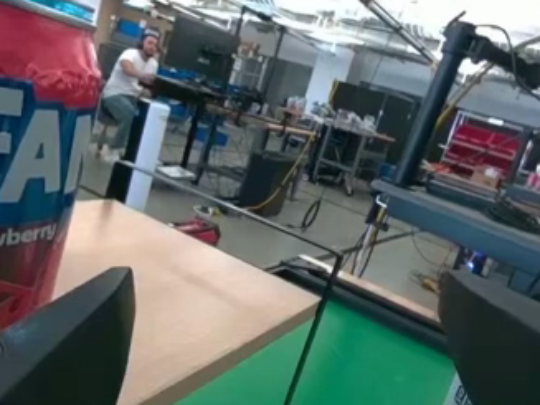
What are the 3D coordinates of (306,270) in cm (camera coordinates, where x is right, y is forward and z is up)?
(5.8, 88.7, -11.1)

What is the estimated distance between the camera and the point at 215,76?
3799 millimetres

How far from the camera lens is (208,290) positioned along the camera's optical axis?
1.048 ft

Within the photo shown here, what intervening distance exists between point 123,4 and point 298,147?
72.26 inches

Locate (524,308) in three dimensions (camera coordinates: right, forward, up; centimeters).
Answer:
(4.1, 8.8, -1.7)

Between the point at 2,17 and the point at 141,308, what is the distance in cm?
17.5

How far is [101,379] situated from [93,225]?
11.89 inches

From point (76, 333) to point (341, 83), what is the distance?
4486 millimetres

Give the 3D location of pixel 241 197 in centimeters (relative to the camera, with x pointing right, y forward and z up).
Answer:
(-21.0, 386.0, 3.6)

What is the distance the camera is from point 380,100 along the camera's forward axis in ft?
14.554

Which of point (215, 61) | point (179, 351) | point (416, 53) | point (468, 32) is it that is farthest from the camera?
point (416, 53)

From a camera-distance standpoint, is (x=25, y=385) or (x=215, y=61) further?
(x=215, y=61)

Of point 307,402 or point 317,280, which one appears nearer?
point 307,402

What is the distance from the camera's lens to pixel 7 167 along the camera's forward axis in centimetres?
13.5

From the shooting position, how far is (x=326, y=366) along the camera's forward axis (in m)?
0.592

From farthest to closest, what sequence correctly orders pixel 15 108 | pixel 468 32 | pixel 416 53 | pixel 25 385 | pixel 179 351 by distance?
pixel 416 53, pixel 468 32, pixel 179 351, pixel 15 108, pixel 25 385

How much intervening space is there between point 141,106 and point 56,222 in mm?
2578

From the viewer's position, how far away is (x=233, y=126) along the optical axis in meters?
4.250

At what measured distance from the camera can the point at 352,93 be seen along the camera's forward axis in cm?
442.5

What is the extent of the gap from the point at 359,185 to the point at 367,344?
4.088 metres

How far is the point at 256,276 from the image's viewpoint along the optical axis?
1.201 feet

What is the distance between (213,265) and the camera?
36.4 cm

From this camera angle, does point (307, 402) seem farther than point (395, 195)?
No
